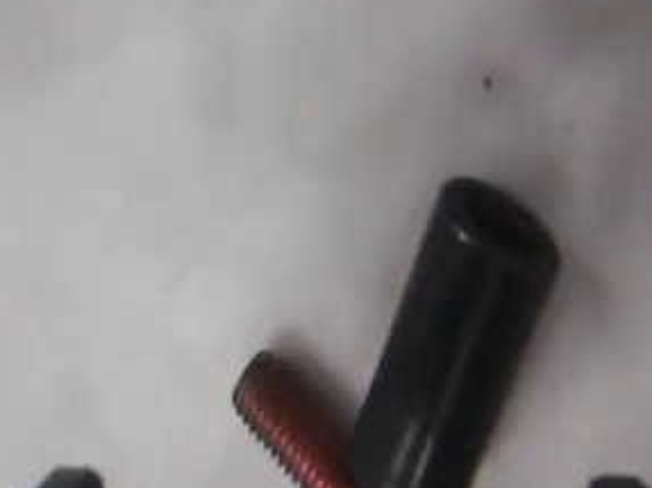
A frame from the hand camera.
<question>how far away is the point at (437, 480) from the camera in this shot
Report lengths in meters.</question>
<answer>0.159 m</answer>
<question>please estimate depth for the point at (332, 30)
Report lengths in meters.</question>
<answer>0.151 m</answer>
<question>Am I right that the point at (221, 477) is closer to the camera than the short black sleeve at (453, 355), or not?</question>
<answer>Nope</answer>
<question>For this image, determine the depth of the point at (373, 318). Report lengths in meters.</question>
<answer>0.167 m</answer>
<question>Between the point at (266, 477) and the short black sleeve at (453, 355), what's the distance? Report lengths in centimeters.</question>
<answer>5.2 cm</answer>
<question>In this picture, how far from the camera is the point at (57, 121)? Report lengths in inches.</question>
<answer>7.0 in</answer>
